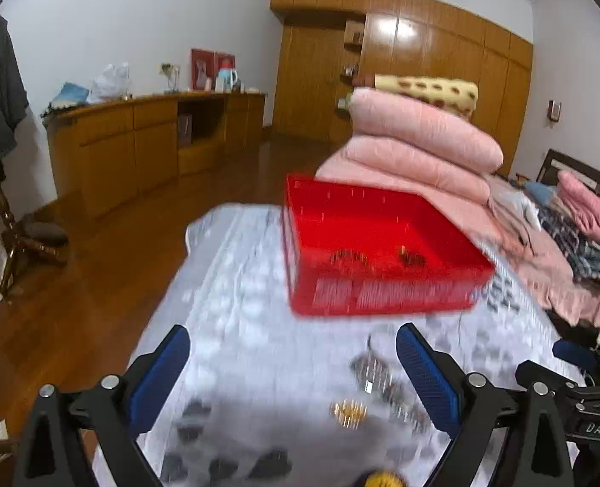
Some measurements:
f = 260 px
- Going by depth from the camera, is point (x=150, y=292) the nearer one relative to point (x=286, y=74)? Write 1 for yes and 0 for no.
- 1
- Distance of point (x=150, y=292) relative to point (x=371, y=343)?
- 91.7 centimeters
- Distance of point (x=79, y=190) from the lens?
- 99.2 centimeters
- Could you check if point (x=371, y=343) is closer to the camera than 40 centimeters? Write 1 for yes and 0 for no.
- 1
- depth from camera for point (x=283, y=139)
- 332.7 centimeters
